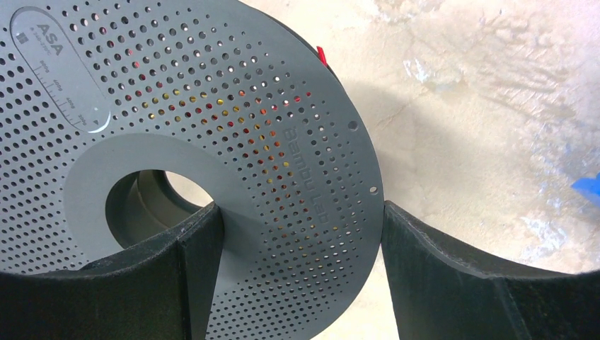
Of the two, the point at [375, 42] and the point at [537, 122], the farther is the point at [375, 42].
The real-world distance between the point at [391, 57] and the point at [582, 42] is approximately 13 cm.
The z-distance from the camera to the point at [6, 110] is 12 cm.
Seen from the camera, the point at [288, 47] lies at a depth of 11 cm.
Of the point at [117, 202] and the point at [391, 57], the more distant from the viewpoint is the point at [391, 57].
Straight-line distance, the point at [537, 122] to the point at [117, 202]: 28 cm.
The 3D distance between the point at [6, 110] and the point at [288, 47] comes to 11 cm.
